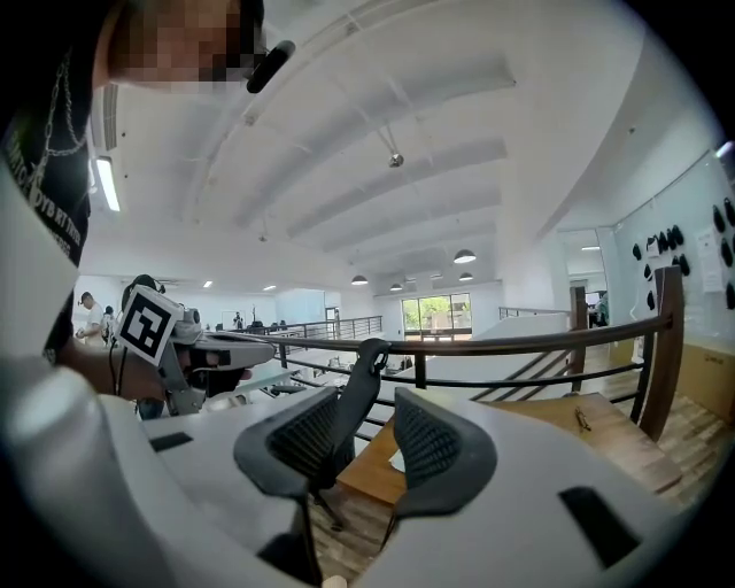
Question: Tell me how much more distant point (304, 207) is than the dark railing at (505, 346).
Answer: ~2.90 m.

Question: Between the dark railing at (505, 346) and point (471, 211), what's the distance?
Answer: ~4.43 m.

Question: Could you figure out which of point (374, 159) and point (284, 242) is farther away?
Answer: Point (284, 242).

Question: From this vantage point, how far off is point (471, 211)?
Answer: ~3.78 m.

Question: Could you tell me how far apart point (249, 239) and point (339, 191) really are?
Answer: ~2.96 m.

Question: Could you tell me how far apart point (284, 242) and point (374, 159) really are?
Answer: ~3.74 m.

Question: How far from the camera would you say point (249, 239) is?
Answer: ~4.21 m.

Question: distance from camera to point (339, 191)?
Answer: ~3.23 m.

